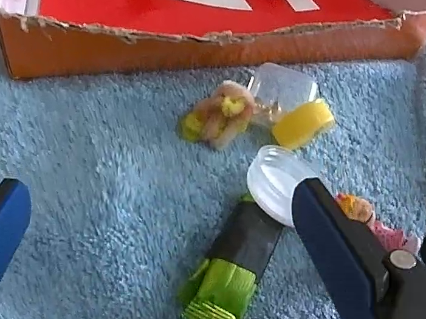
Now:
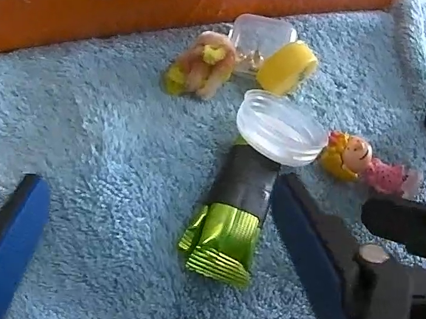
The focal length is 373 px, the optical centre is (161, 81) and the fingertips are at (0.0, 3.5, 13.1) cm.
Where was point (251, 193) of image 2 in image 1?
[251, 250]
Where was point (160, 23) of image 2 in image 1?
[183, 62]
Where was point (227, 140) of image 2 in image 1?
[236, 192]
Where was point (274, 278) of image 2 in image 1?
out of view
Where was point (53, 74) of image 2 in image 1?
[71, 109]
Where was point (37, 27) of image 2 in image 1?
[59, 60]
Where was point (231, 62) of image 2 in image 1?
[248, 114]
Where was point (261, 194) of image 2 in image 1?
[261, 252]
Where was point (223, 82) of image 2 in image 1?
[239, 132]
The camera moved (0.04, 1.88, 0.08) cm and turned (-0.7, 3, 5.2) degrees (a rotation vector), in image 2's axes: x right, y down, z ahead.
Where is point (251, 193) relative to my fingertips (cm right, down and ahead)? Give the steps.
Match in image 1: (251, 250)
Lens distortion: too large to triangulate
Estimated depth ~ 12.9 cm
Right of the camera ~ 3.3 cm
Down from the camera ~ 4.1 cm
From the fingertips = (right, down, depth) - fingertips = (3.3, 4.1, 12.9) - (0.0, 3.5, 13.1) = (3.3, 0.6, -0.2) cm
Is that point where the fingertips would close? maybe
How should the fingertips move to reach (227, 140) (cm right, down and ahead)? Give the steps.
Match in image 1: (236, 192)
Lens distortion: too large to triangulate
Estimated depth ~ 15.7 cm
Right of the camera = (x - centre x) * depth / focal length = (227 - 161) * 15.7 / 373 = 2.8 cm
Down from the camera = (y - centre y) * depth / focal length = (140 - 81) * 15.7 / 373 = 2.5 cm
From the fingertips = (right, down, depth) - fingertips = (2.8, 2.5, 15.7) - (0.0, 3.5, 13.1) = (2.8, -1.0, 2.6) cm
Is that point where the fingertips would close? no
